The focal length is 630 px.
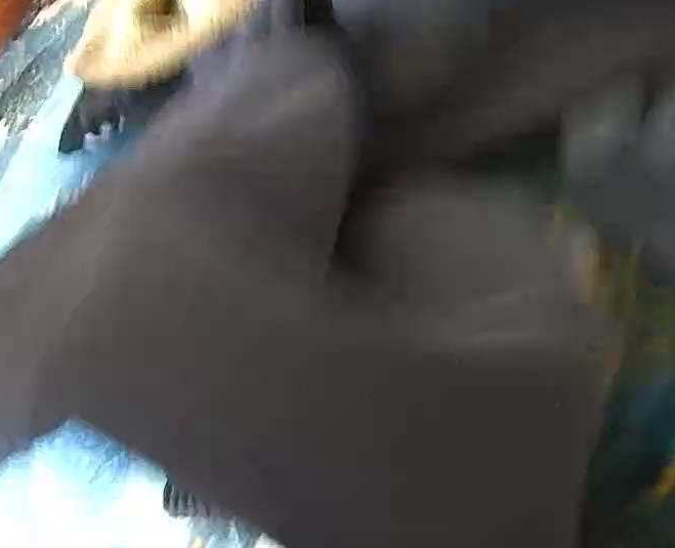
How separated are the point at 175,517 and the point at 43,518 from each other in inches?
5.23

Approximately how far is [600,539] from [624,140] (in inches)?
6.01

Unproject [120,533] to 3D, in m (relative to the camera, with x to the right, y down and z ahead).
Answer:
(-0.127, 0.133, 0.313)

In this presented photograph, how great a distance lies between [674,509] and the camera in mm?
171

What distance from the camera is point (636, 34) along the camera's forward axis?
0.236 metres

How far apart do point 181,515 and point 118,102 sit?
0.319 m

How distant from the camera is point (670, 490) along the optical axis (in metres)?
0.175

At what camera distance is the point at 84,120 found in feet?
1.679

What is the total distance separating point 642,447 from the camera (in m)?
0.187

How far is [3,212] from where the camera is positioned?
0.655 meters

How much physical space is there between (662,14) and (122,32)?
0.378 meters

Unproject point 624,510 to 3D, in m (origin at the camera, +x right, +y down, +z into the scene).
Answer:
(0.092, 0.078, 0.181)

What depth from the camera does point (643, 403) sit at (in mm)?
195

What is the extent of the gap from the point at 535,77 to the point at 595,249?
0.255 feet

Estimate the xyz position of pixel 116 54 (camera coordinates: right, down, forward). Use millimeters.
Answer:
(-175, -165, 439)

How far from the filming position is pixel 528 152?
9.87 inches

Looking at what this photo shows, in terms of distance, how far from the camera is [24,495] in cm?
37.7
